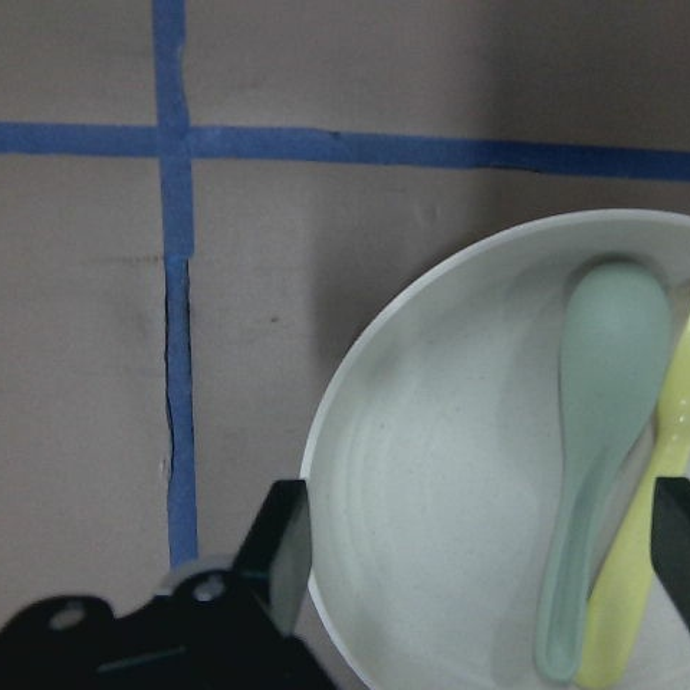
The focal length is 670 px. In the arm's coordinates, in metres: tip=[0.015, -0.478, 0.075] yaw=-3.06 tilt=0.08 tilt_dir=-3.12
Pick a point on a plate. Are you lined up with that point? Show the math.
Plate: at (431, 459)
Where the gripper would land: (453, 405)
Gap right in the picture ≈ -0.008 m
Gap up in the picture ≈ -0.020 m
Picture right, in the arm's axes = (cos(yaw), sin(yaw)) = (cos(-3.06), sin(-3.06)) = (-0.997, -0.082)
Picture up, in the arm's axes = (-sin(yaw), cos(yaw)) = (0.082, -0.997)
Move = gap right · picture right + gap up · picture up = -0.008 · (-0.997, -0.082) + (-0.020) · (0.082, -0.997) = (0.006, 0.021) m
Target = tip + move = (0.015, -0.478) + (0.006, 0.021) = (0.021, -0.457) m
Length of the move = √(0.006² + 0.021²) = 0.022 m
Lined up (within 0.02 m)? 0.022 ≥ 0.02, so no
